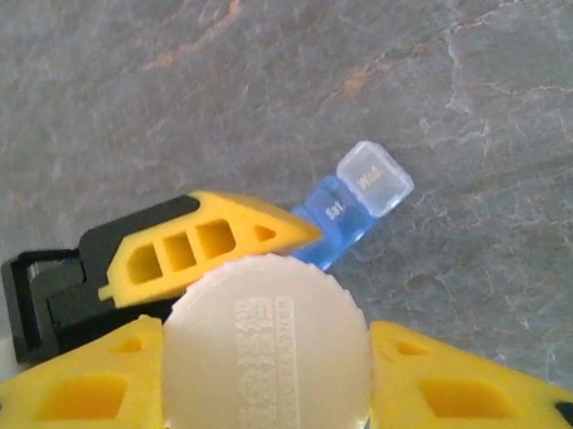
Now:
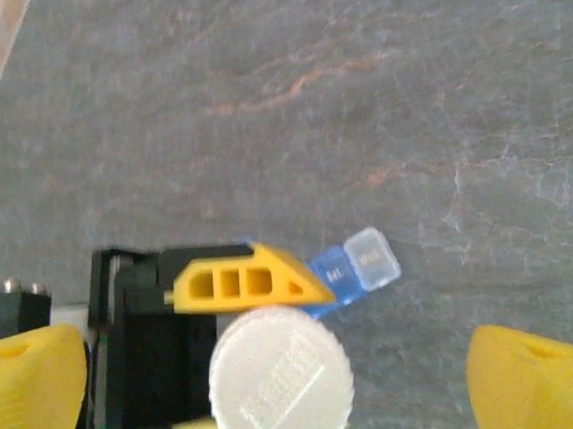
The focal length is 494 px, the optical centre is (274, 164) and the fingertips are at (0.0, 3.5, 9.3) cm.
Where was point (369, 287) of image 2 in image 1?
[380, 212]
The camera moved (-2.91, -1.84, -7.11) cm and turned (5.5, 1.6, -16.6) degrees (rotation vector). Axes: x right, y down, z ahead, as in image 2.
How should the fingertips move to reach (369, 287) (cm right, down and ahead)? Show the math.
Same point in image 1: (380, 212)
Lens distortion: small
Corrected for the turn = (380, 212) rotated by (-5.5, -1.6, 16.6) degrees = (342, 286)
Parallax in x = 342 - 369 = -27 px
Pixels from centre = 342 - 274 = 68 px
Depth = (focal length * move right - pixels from centre * move ahead) / parallax = (494 * (-2.91) - 68 * (-7.11)) / (-27) = (-1437.54 - (-483.48)) / (-27) = -954.06 / (-27) = 35.3 cm
Right of the camera = (x - centre x) * depth / focal length = (369 - 274) * 35.3 / 494 = 6.8 cm
Down from the camera = (y - centre y) * depth / focal length = (287 - 164) * 35.3 / 494 = 8.8 cm
From the fingertips = (right, down, depth) - fingertips = (6.8, 8.8, 35.3) - (0.0, 3.5, 9.3) = (6.8, 5.3, 26.0) cm
Between the fingers? no
